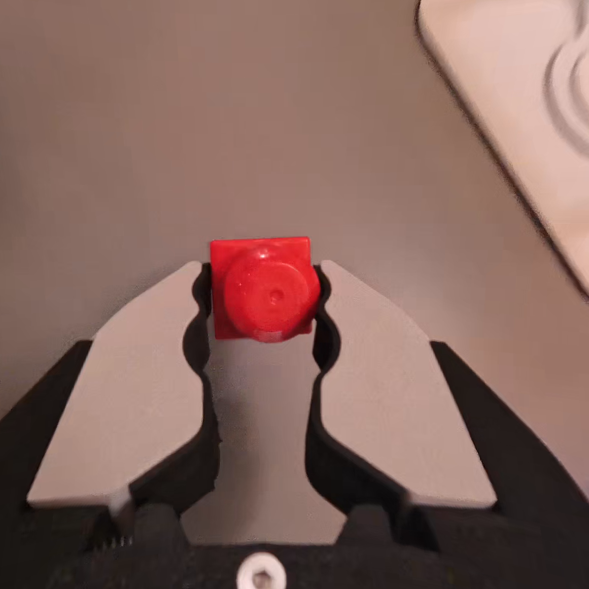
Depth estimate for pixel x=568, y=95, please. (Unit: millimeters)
253 millimeters.
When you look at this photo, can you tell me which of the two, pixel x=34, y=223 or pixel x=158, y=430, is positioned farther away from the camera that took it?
Pixel x=34, y=223.
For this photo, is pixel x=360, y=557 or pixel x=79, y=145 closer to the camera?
Pixel x=360, y=557.
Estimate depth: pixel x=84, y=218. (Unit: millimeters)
202 millimeters.
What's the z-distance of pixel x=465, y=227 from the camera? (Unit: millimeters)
237 millimeters.
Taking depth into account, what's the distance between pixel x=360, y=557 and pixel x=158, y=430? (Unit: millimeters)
38 millimeters.
